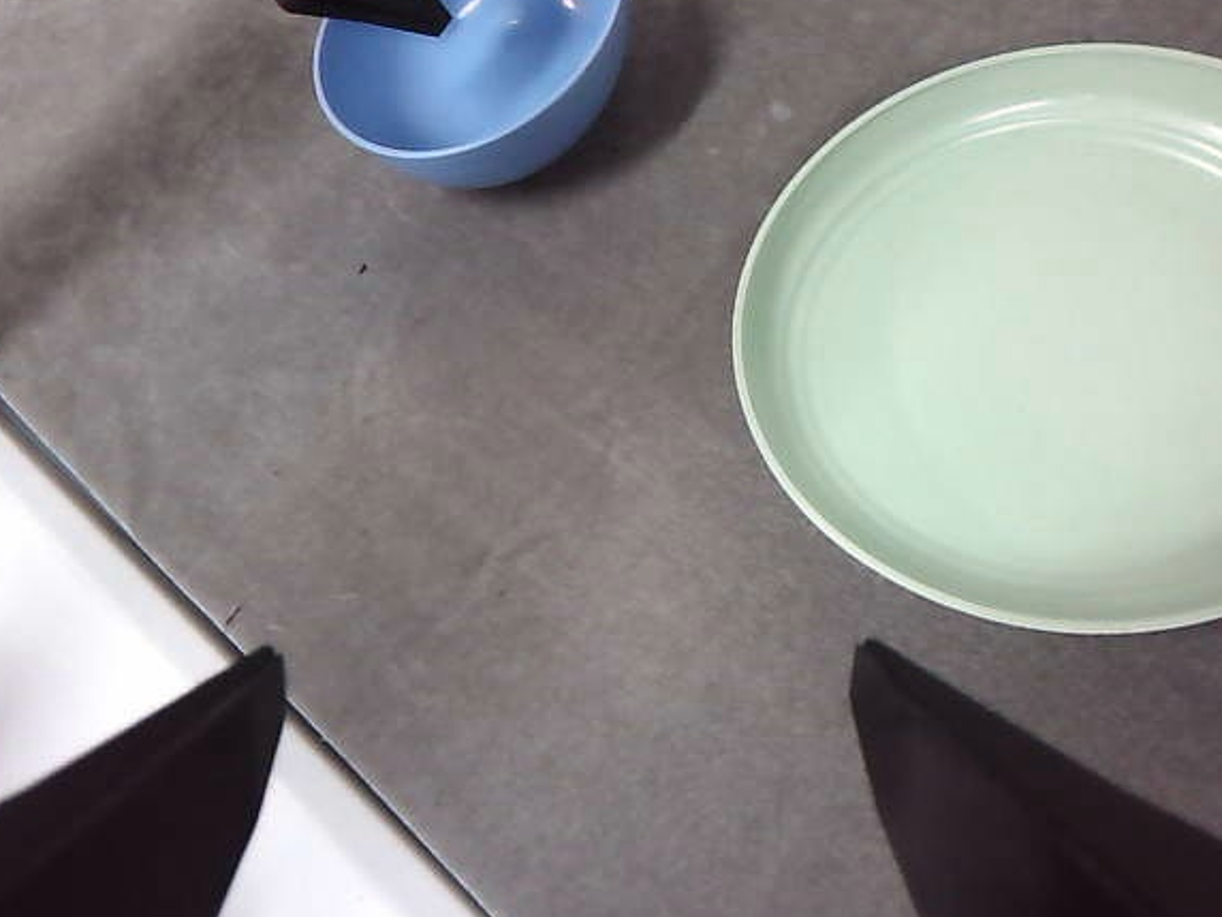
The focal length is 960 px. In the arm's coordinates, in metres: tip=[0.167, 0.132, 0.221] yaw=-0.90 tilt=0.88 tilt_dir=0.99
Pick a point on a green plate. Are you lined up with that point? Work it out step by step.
Green plate: at (985, 328)
Spot straight below the gripper: (800, 816)
Error right in the picture ≈ 0.077 m
Error up in the picture ≈ 0.152 m
Picture right, in the arm's axes = (cos(yaw), sin(yaw)) = (cos(-0.90), sin(-0.90)) = (0.622, -0.783)
Picture up, in the arm's axes = (-sin(yaw), cos(yaw)) = (0.783, 0.622)
Move = error right × picture right + error up × picture up = 0.077 × (0.622, -0.783) + 0.152 × (0.783, 0.622) = (0.167, 0.034) m
Target = tip + move = (0.167, 0.132) + (0.167, 0.034) = (0.334, 0.166) m
Distance to move = √(0.167² + 0.034²) = 0.170 m
Lined up (within 0.02 m)? 0.170 ≥ 0.02, so no
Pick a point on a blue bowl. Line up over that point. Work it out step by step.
Blue bowl: at (473, 105)
Spot straight below the gripper: (800, 816)
Error right in the picture ≈ -0.115 m
Error up in the picture ≈ 0.302 m
Picture right, in the arm's axes = (cos(yaw), sin(yaw)) = (cos(-0.90), sin(-0.90)) = (0.622, -0.783)
Picture up, in the arm's axes = (-sin(yaw), cos(yaw)) = (0.783, 0.622)
Move = error right × picture right + error up × picture up = -0.115 × (0.622, -0.783) + 0.302 × (0.783, 0.622) = (0.165, 0.278) m
Target = tip + move = (0.167, 0.132) + (0.165, 0.278) = (0.332, 0.410) m
Distance to move = √(0.165² + 0.278²) = 0.323 m
Lined up before the move (within 0.02 m)? 0.323 ≥ 0.02, so no
